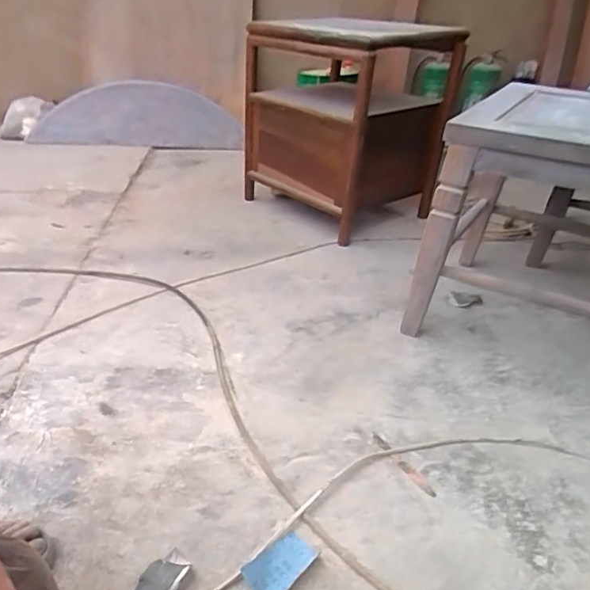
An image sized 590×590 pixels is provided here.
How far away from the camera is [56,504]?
743 mm

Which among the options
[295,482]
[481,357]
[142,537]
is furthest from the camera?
[481,357]

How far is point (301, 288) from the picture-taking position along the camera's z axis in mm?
1397

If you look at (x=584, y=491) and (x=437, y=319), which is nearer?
(x=584, y=491)

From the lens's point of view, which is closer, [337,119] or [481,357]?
[481,357]

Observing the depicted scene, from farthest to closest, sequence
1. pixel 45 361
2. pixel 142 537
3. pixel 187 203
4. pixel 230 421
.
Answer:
pixel 187 203 > pixel 45 361 > pixel 230 421 > pixel 142 537

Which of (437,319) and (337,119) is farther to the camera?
(337,119)

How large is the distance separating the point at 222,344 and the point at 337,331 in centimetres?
27.6

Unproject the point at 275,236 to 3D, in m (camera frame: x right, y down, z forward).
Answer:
(-0.068, -0.182, 1.694)

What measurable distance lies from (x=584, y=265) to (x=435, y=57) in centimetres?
106.8

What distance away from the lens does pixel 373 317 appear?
1275mm

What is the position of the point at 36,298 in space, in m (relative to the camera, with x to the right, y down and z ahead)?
(-0.679, 0.008, 1.286)

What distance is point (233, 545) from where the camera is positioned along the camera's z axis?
27.79 inches

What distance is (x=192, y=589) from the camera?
638 millimetres

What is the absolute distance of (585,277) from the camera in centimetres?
148.9

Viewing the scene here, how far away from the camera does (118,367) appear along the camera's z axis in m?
1.054

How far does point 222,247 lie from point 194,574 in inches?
42.30

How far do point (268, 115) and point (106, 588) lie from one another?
1.534 meters

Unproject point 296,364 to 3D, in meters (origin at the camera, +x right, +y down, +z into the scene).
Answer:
(0.001, 0.153, 1.101)

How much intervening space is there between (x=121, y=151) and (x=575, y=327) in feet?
6.660

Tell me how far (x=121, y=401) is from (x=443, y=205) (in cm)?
73.5

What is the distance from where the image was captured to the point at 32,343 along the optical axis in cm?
111.5

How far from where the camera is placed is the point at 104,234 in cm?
168.1
